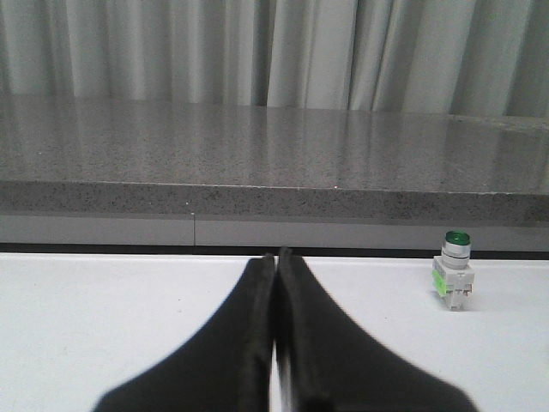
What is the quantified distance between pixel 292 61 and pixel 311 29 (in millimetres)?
90

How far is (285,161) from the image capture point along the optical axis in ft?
2.024

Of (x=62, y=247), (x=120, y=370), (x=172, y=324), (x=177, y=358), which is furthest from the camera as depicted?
(x=62, y=247)

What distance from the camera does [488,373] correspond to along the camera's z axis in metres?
0.367

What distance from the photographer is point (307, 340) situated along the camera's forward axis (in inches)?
2.97

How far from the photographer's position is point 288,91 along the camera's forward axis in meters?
1.116

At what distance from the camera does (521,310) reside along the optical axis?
1.503ft

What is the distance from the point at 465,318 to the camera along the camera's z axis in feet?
1.447

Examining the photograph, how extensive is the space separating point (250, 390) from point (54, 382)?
0.346 m

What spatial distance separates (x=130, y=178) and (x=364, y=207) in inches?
11.34

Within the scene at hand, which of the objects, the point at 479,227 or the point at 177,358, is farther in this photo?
the point at 479,227

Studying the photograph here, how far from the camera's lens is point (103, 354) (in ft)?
1.207

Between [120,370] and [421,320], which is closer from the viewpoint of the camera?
[120,370]

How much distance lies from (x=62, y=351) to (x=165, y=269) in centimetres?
15.1

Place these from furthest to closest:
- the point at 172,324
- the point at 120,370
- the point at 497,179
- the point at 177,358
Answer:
the point at 497,179
the point at 172,324
the point at 120,370
the point at 177,358

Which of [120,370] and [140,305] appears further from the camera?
[140,305]

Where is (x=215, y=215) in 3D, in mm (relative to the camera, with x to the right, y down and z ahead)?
(-74, 36, 523)

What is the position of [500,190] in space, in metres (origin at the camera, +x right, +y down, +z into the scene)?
(0.284, 0.005, 0.535)

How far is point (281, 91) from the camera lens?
1.108 meters

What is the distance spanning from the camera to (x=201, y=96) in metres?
1.104

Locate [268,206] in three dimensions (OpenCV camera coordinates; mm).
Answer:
(-9, 24, 516)

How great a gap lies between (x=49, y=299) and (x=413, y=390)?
0.461 meters

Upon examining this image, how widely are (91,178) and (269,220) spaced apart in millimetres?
222
